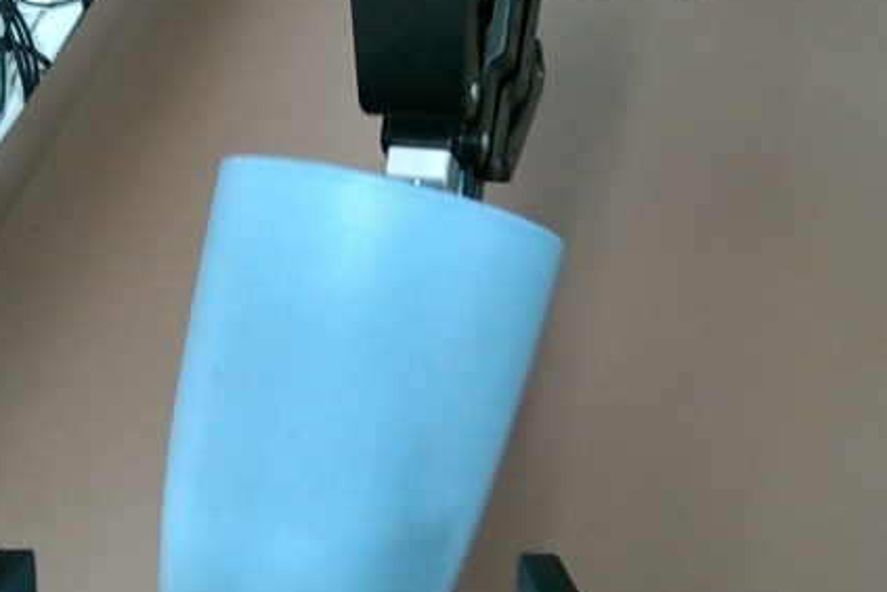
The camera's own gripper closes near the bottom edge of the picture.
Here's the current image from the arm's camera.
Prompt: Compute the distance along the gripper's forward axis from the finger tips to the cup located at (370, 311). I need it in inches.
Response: 2

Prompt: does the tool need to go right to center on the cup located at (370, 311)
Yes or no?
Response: Yes.

